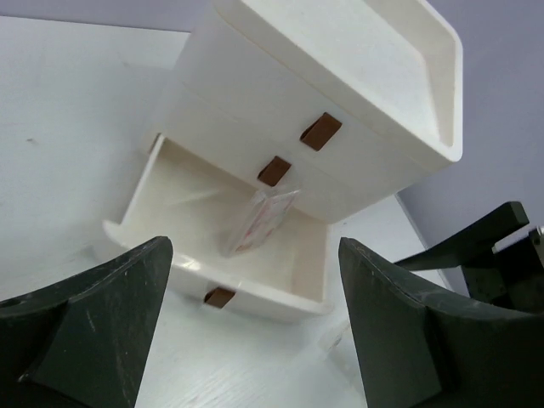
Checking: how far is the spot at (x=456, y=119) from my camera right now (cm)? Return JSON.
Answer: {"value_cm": 34.5}
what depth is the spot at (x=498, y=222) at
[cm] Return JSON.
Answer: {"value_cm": 27.0}
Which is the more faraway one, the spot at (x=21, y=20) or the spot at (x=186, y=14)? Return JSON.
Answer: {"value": "spot at (x=186, y=14)"}
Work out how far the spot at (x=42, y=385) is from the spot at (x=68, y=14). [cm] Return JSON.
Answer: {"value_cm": 50.2}
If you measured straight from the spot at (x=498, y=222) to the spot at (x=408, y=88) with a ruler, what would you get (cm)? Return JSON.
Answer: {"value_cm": 16.3}
